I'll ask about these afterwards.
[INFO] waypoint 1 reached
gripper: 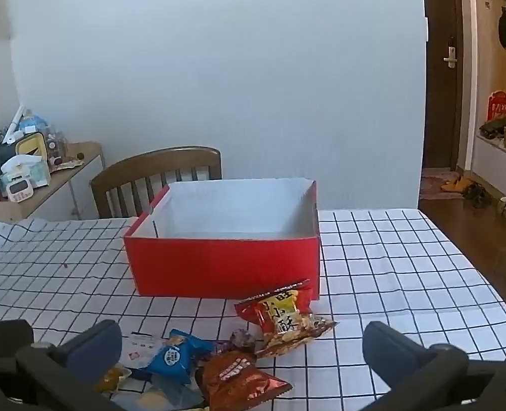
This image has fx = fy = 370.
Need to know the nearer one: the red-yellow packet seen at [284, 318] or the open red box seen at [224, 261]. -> red-yellow packet
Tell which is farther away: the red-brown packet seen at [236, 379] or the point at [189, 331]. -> point at [189, 331]
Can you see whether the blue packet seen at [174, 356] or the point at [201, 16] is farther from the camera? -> point at [201, 16]
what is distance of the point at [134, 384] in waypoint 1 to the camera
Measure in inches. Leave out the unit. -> 15.6
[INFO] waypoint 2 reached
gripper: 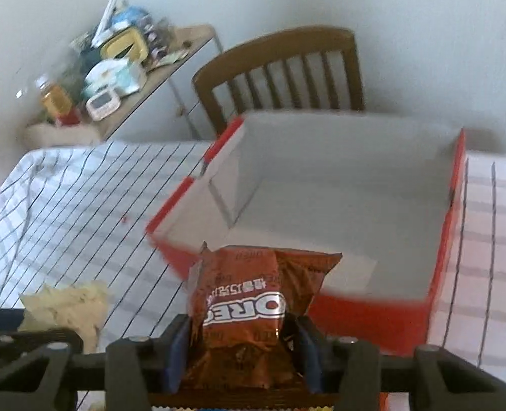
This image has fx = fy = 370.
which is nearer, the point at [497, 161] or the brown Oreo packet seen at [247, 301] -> brown Oreo packet seen at [247, 301]
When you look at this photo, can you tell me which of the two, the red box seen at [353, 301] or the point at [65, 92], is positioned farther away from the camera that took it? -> point at [65, 92]
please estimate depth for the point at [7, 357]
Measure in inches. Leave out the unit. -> 4.4
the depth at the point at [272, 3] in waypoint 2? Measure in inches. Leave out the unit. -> 40.8
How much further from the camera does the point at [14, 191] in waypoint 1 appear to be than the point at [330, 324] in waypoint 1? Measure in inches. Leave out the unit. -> 19.5
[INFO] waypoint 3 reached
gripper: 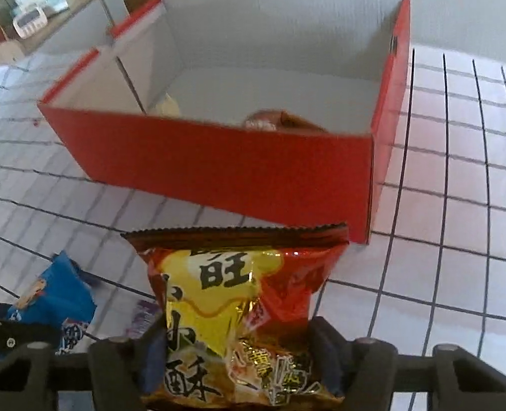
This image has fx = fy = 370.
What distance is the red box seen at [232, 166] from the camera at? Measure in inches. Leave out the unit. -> 9.4
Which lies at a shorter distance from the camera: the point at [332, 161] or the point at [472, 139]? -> point at [332, 161]
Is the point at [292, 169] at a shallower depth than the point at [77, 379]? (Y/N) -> N
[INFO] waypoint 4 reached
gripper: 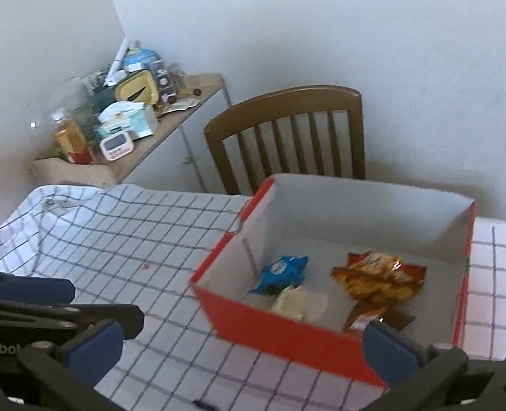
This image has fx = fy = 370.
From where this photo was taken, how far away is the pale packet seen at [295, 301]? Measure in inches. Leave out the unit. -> 16.6
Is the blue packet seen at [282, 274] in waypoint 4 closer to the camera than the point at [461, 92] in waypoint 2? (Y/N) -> Y
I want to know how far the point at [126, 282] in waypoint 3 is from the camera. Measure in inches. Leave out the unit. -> 11.1
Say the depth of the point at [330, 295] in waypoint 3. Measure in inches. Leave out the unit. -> 9.6
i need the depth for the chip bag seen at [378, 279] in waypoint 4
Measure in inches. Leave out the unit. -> 15.3
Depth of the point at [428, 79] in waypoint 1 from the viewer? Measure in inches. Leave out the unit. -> 110.1
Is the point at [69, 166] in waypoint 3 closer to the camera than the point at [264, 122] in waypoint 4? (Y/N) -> Y
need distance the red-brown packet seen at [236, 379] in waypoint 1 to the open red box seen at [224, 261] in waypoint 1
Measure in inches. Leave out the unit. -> 7.6
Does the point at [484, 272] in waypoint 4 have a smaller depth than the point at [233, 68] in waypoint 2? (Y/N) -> Y
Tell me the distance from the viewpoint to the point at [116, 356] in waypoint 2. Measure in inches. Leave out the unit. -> 3.2
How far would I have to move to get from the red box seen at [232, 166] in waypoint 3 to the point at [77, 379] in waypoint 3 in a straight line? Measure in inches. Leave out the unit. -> 7.0
